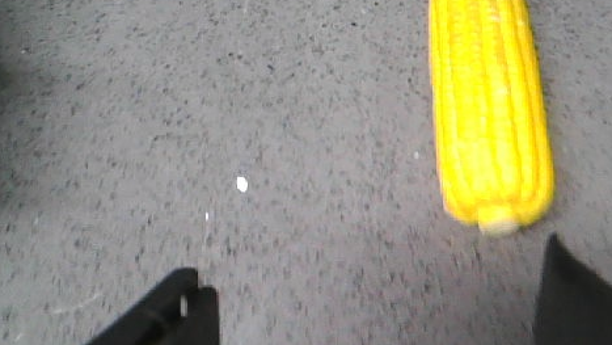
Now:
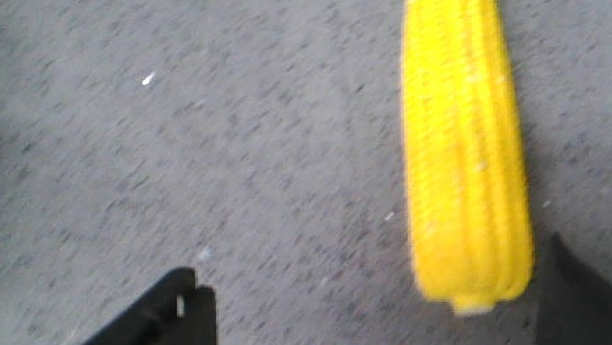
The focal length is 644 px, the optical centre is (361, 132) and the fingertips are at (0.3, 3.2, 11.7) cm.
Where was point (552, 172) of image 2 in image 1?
[570, 121]
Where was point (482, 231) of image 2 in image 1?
[507, 146]
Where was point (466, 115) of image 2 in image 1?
[491, 48]
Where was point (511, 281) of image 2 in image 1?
[535, 194]
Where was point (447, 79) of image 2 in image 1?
[472, 18]
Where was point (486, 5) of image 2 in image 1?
out of view
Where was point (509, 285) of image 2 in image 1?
[532, 198]
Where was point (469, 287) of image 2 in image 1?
[494, 200]
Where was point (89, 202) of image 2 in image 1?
[136, 134]
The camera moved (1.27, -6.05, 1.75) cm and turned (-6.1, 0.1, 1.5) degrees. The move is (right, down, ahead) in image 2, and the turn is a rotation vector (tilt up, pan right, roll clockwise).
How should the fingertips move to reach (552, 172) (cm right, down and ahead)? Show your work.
Match in image 1: (570, 121)
Lens distortion: small
With the camera's turn undone = (570, 121) rotated by (6.1, -0.1, -1.5) degrees = (569, 47)
Shift in y = 47 - 172 = -125 px
Pixels from centre = 47 - 132 = -85 px
Depth = (focal length * move down - pixels from centre * move ahead) / shift = (644 * (-6.05) - (-85) * 1.75) / (-125) = (-3896.2 - (-148.75)) / (-125) = -3747.45 / (-125) = 30.0 cm
Right of the camera = (x - centre x) * depth / focal length = (552 - 361) * 30.0 / 644 = 8.9 cm
Down from the camera = (y - centre y) * depth / focal length = (172 - 132) * 30.0 / 644 = 1.9 cm
Offset = (right, down, depth) - fingertips = (8.9, 1.9, 30.0) - (0.3, 3.2, 11.7) = (8.6, -1.3, 18.3) cm
Is that point where the fingertips would close? no
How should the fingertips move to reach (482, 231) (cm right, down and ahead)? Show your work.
Match in image 1: (507, 146)
Lens distortion: small
With the camera's turn undone = (507, 146) rotated by (6.1, -0.1, -1.5) degrees = (506, 73)
Shift in y = 73 - 231 = -158 px
Pixels from centre = 73 - 132 = -59 px
Depth = (focal length * move down - pixels from centre * move ahead) / shift = (644 * (-6.05) - (-59) * 1.75) / (-158) = (-3896.2 - (-103.25)) / (-158) = -3792.95 / (-158) = 24.0 cm
Right of the camera = (x - centre x) * depth / focal length = (482 - 361) * 24.0 / 644 = 4.5 cm
Down from the camera = (y - centre y) * depth / focal length = (231 - 132) * 24.0 / 644 = 3.7 cm
Offset = (right, down, depth) - fingertips = (4.5, 3.7, 24.0) - (0.3, 3.2, 11.7) = (4.2, 0.5, 12.3) cm
Is that point where the fingertips would close? no
